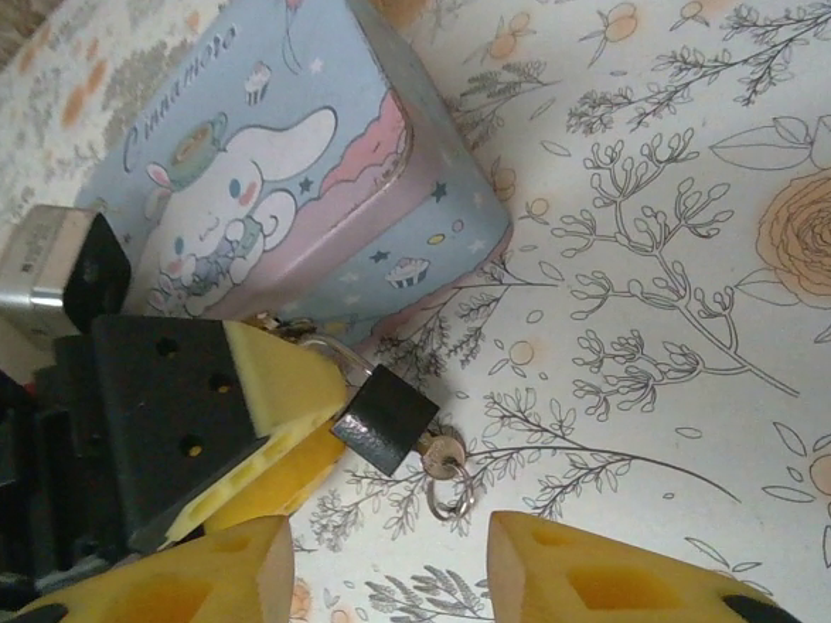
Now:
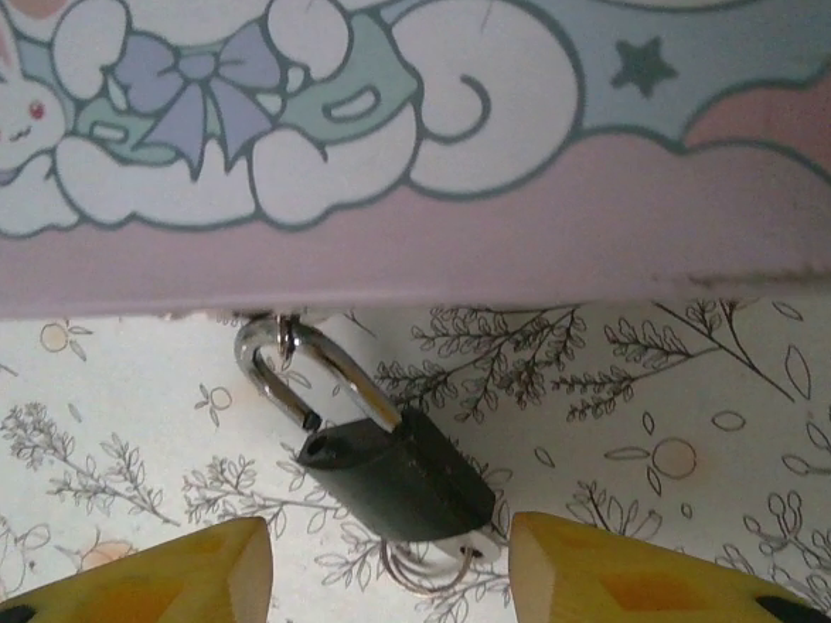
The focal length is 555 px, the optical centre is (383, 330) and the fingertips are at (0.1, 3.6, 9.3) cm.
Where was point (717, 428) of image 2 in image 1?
[531, 324]
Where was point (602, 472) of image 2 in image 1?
[492, 384]
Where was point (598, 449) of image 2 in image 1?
[483, 373]
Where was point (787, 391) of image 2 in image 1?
[552, 283]
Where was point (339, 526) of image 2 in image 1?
[387, 499]
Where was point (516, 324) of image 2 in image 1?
[417, 339]
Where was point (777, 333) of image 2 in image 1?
[530, 261]
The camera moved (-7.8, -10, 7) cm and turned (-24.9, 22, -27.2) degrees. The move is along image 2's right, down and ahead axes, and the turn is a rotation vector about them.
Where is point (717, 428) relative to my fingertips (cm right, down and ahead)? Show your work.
In image 1: (531, 324)
Lens distortion: small
Without the rotation = (531, 324) rotated by (24.9, -22, 27.2) degrees = (368, 100)
Shift in x = 368 - 717 = -349 px
Pixels from centre = 368 - 383 = -15 px
Depth = (focal length × move right - pixels from centre × move ahead) / shift = (555 × (-7.8) - (-15) × 7) / (-349) = (-4329 - (-105)) / (-349) = -4224 / (-349) = 12.1 cm
Right of the camera = (x - centre x) × depth / focal length = (717 - 383) × 12.1 / 555 = 7.3 cm
Down from the camera = (y - centre y) × depth / focal length = (428 - 330) × 12.1 / 555 = 2.1 cm
Offset = (right, down, depth) - fingertips = (7.3, 2.1, 12.1) - (0.1, 3.6, 9.3) = (7.2, -1.5, 2.8) cm
Between the fingers? no
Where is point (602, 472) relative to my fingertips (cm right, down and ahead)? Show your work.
In image 1: (492, 384)
Lens distortion: small
Without the rotation = (492, 384) rotated by (24.9, -22, 27.2) degrees = (303, 136)
Shift in y = 136 - 472 = -336 px
Pixels from centre = 136 - 330 = -194 px
Depth = (focal length × move down - pixels from centre × move ahead) / shift = (555 × (-10) - (-194) × 7) / (-336) = (-5550 - (-1358)) / (-336) = -4192 / (-336) = 12.5 cm
Right of the camera = (x - centre x) × depth / focal length = (602 - 383) × 12.5 / 555 = 4.9 cm
Down from the camera = (y - centre y) × depth / focal length = (472 - 330) × 12.5 / 555 = 3.2 cm
Offset = (right, down, depth) - fingertips = (4.9, 3.2, 12.5) - (0.1, 3.6, 9.3) = (4.8, -0.4, 3.2) cm
Between the fingers? no
